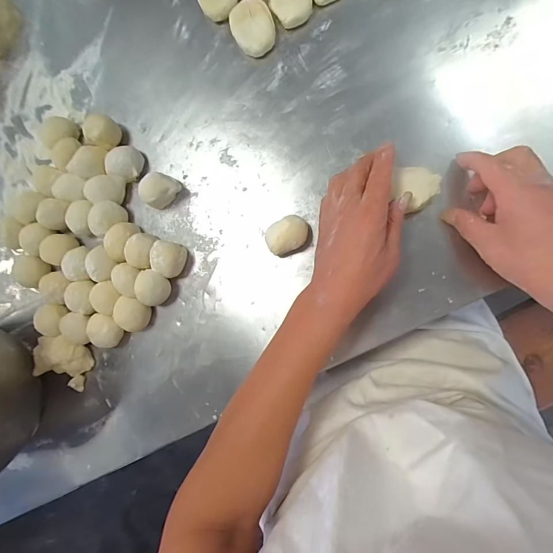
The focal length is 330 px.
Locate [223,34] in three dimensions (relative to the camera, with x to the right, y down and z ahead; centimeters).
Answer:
(-6.3, -28.5, 39.4)

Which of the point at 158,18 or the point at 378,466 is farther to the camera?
the point at 158,18

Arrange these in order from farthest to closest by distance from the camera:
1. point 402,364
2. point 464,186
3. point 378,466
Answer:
point 402,364
point 464,186
point 378,466

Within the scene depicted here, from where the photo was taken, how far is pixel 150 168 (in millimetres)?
413

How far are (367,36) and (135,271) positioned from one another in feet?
1.220

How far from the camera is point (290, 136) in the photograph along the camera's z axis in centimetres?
38.6

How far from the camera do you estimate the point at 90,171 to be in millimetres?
400

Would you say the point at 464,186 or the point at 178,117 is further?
the point at 178,117

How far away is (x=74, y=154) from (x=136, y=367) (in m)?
0.270

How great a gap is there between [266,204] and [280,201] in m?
0.017

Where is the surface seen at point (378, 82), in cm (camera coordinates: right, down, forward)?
(11.2, -21.4, 36.7)

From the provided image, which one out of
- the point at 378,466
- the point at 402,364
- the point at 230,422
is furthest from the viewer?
the point at 402,364

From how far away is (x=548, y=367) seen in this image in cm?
49.4

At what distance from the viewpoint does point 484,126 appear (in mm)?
351

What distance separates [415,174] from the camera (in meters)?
0.347

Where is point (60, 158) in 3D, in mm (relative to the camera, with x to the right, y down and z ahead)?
(-260, -142, 402)

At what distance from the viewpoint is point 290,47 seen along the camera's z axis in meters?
0.382

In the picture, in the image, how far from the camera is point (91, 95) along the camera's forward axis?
426 mm

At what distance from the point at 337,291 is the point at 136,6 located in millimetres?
433

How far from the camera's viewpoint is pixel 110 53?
0.420 metres

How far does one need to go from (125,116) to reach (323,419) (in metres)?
0.436

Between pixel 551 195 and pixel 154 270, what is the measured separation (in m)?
0.384

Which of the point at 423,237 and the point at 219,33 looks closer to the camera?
the point at 423,237
